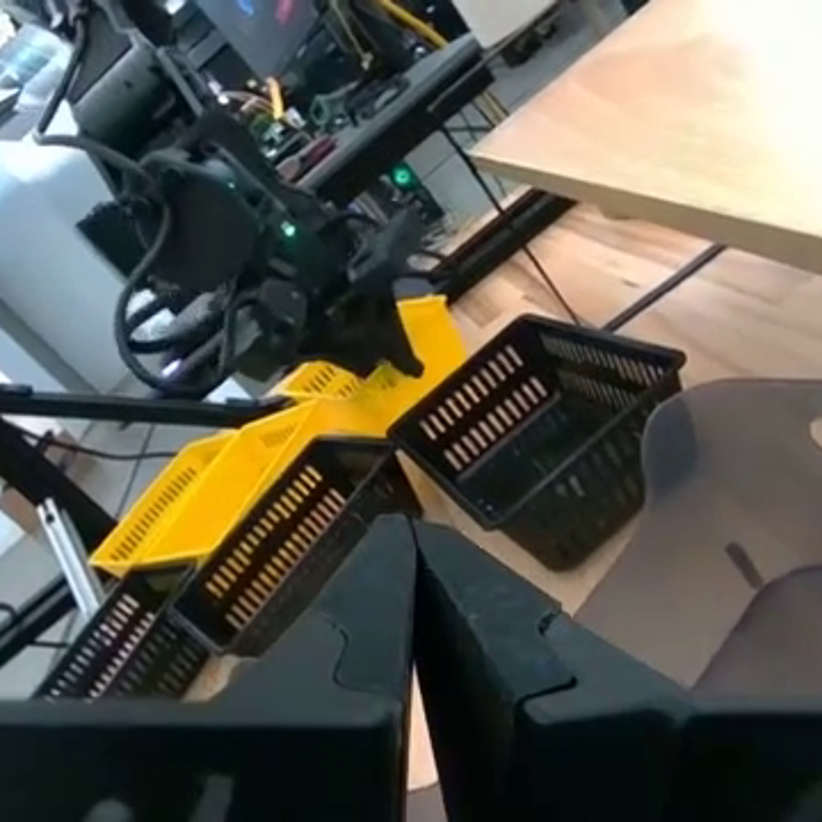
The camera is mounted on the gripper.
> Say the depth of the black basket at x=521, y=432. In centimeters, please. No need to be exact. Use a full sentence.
The black basket at x=521, y=432 has a depth from the camera of 46 centimeters.
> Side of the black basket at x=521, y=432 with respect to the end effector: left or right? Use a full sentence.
The side of the gripper that the black basket at x=521, y=432 is on is the right.
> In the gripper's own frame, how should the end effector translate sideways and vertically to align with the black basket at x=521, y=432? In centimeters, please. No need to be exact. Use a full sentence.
The sideways and vertical offset from the gripper's axis to the black basket at x=521, y=432 is 10 centimeters right and 12 centimeters down.
